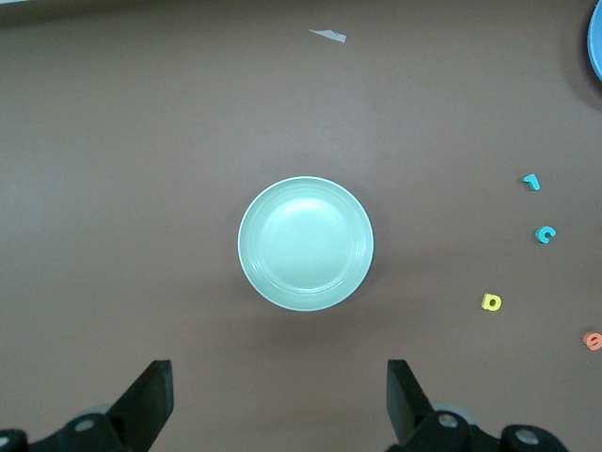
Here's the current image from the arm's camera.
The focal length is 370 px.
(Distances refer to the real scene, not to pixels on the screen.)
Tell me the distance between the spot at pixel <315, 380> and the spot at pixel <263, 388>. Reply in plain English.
0.08 m or so.

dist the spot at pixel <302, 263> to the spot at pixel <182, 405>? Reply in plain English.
Looks like 0.30 m.

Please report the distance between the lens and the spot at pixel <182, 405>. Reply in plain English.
About 0.58 m from the camera.

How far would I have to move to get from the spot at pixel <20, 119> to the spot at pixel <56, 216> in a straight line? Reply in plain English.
Looks like 0.16 m.

